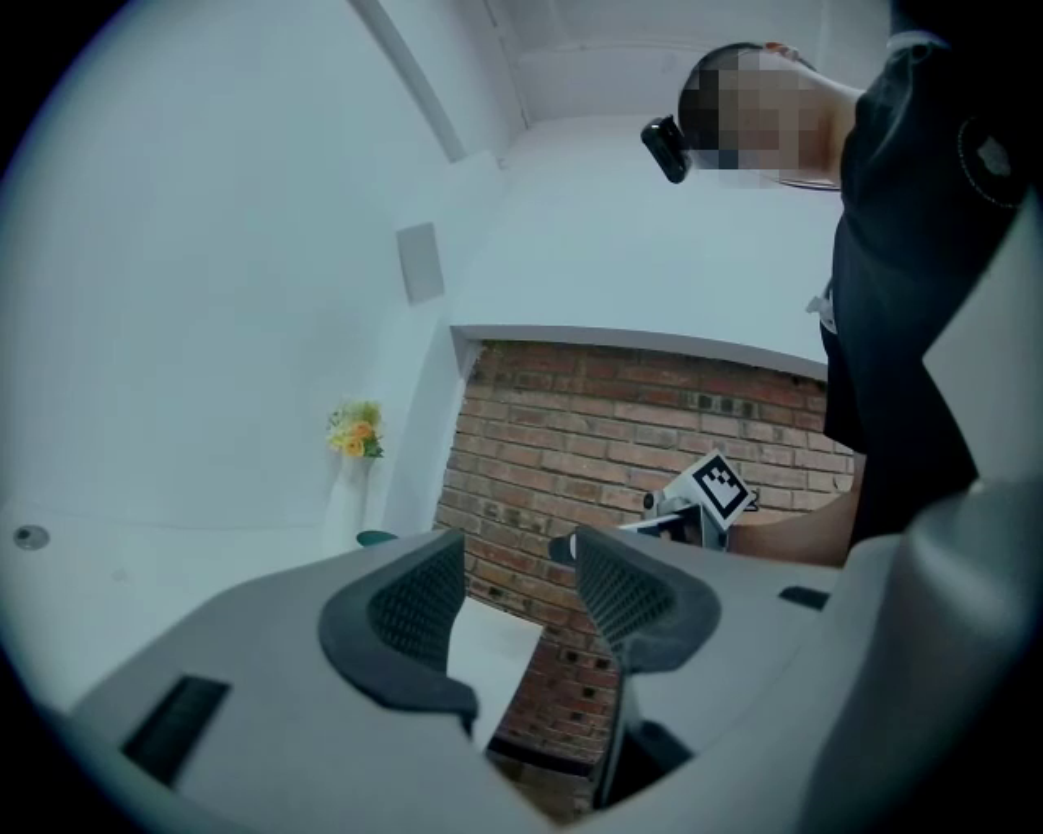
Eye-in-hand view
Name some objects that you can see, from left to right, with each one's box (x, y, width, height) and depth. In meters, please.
- white vase: [321, 456, 54, 101]; 0.444 m
- yellow flower bouquet: [328, 401, 55, 57]; 0.413 m

